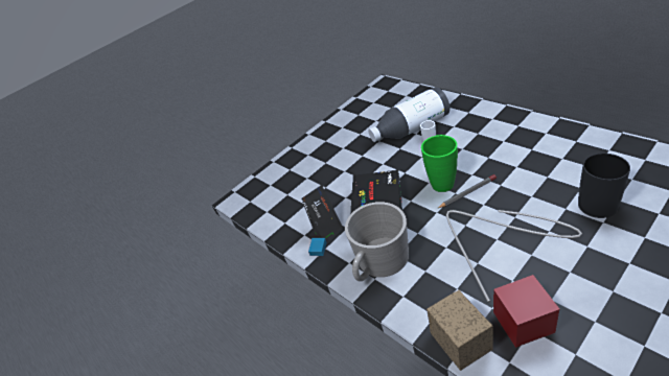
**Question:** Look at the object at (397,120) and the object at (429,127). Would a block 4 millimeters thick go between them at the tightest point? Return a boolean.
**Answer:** true

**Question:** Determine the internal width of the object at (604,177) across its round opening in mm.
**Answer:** 58

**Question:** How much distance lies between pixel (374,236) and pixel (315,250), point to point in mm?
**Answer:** 106

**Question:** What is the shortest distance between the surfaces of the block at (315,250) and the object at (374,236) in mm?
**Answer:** 61

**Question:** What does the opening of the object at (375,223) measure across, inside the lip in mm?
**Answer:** 87

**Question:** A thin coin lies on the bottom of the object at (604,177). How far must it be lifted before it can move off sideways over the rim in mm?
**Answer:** 76

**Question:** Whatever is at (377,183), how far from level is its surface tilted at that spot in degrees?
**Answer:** 0

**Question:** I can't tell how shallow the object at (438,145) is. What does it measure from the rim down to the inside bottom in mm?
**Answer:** 91

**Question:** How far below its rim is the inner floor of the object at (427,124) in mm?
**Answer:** 34

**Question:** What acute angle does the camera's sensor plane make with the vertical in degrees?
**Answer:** 40

